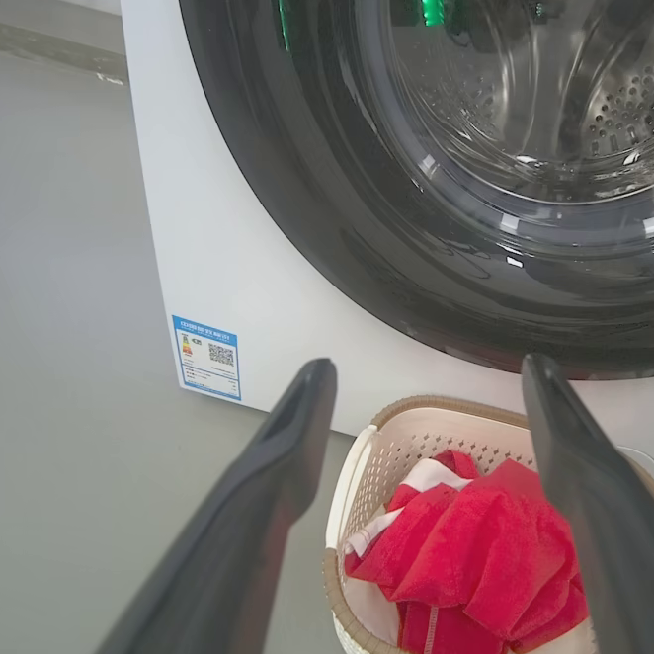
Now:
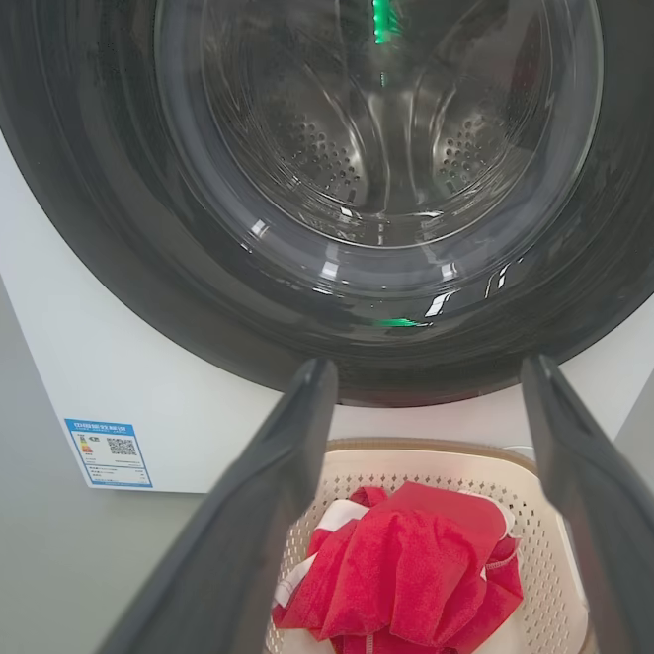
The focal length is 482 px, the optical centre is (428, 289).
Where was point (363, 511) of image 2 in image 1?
[456, 479]
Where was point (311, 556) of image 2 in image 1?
[394, 511]
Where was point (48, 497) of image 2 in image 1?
[142, 385]
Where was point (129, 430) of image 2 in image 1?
[233, 340]
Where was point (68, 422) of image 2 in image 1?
[175, 319]
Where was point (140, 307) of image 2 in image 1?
[277, 220]
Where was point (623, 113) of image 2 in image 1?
out of view
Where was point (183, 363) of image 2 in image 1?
[301, 285]
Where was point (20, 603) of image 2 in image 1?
[104, 481]
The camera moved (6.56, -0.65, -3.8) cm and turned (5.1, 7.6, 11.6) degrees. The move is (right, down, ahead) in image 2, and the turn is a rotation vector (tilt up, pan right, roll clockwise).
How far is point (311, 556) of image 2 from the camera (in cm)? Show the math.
Same point in image 1: (394, 511)
Lens distortion: small
Without the rotation = (394, 511) rotated by (-5.1, -7.6, -11.6) degrees = (379, 578)
Disparity in x = 379 − 311 = 68 px
Pixels from centre = 379 − 428 = -49 px
Depth = (focal length × move right − pixels from centre × move ahead) ÷ disparity = (482 × 6.56 − (-49) × (-3.8)) ÷ 68 = (3161.92 − 186.2) ÷ 68 = 2975.72 ÷ 68 = 43.8 cm
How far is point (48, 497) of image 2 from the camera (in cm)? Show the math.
Same point in image 1: (142, 385)
Lens distortion: too large to triangulate
Depth ≈ 55.1 cm
